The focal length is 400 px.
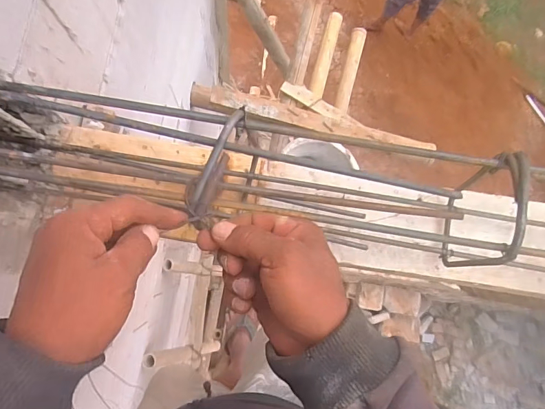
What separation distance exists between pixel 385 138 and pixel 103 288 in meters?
1.17

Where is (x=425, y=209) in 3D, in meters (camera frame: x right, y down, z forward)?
(0.189, 0.006, 0.502)

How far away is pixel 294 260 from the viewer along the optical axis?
253 mm

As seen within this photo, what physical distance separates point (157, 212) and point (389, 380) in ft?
0.60

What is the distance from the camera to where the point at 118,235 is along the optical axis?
0.853ft

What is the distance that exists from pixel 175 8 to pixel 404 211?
720 millimetres

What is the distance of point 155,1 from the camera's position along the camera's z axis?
0.76 m

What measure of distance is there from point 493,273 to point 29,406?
49.7cm

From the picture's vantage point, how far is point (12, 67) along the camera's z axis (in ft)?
1.23

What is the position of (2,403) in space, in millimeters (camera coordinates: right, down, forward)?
(-129, 95, 191)

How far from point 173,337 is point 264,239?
2.11m

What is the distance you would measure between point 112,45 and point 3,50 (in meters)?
0.26

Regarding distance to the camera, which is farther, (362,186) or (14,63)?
(362,186)

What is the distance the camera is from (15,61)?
380mm

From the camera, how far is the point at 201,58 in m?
1.42

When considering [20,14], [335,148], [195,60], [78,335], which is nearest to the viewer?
[78,335]

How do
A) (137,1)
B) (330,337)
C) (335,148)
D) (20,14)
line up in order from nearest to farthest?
(330,337) < (20,14) < (137,1) < (335,148)

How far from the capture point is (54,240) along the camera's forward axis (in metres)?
0.23

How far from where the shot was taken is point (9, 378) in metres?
0.19

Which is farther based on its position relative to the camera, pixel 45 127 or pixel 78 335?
pixel 45 127

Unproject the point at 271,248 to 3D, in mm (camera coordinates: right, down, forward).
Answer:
(-1, 29, 260)

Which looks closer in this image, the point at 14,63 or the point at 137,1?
the point at 14,63

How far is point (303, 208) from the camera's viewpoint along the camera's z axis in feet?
1.62
